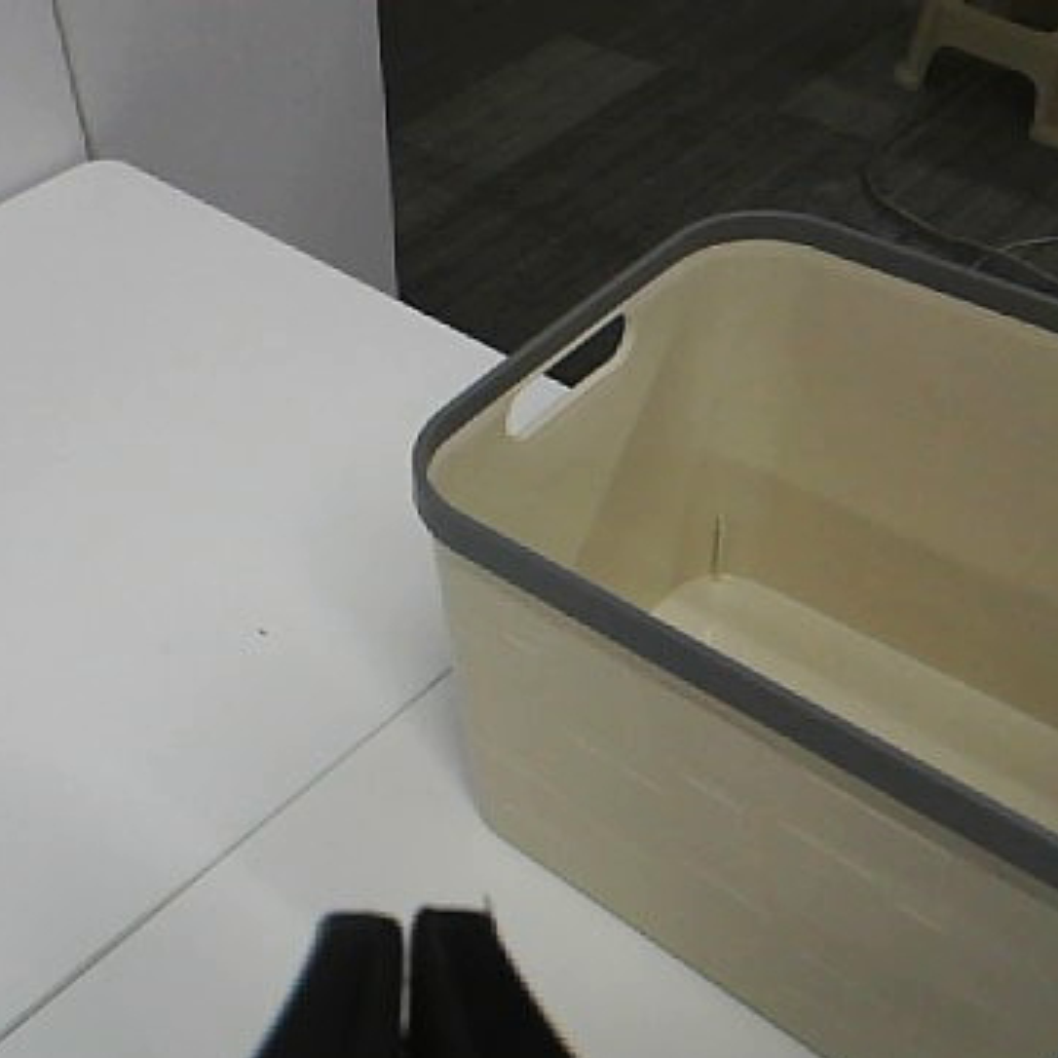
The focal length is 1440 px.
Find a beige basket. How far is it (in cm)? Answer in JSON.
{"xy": [726, 790], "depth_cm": 50.6}
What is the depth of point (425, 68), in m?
2.912
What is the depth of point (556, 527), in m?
0.663
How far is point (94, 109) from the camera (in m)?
1.146
